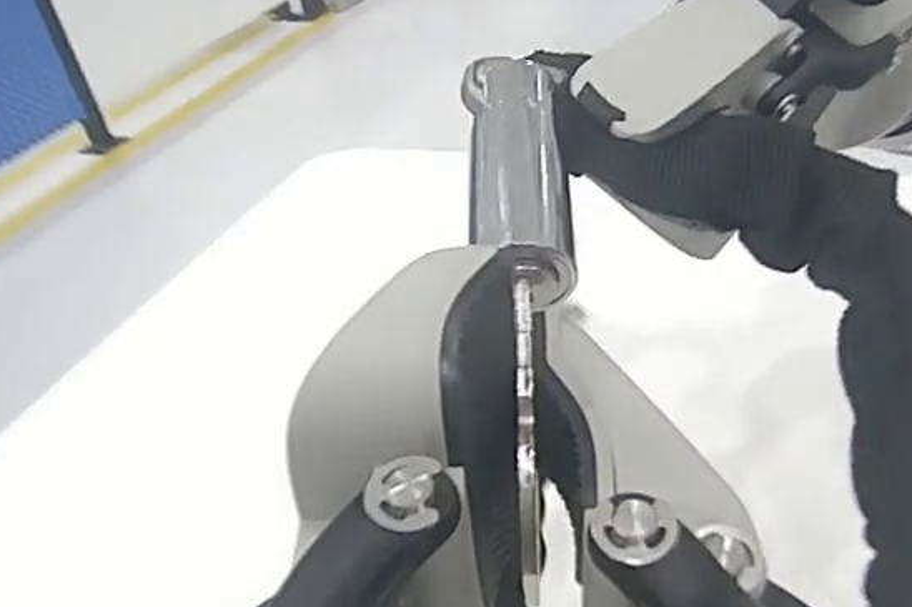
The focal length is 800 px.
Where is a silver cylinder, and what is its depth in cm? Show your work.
Position in the image: (520, 183)
Edge pixels: (470, 186), (566, 178)
Size in the image = √((566 − 470)² + (186 − 178)²) = 96 px
True size ≈ 1.7 cm
Distance from the camera = focal length × true size / size in the image = 800 × 1.7 / 96 = 14.2 cm
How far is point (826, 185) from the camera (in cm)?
16.1
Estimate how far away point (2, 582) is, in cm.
38.5
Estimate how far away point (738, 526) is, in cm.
9.4
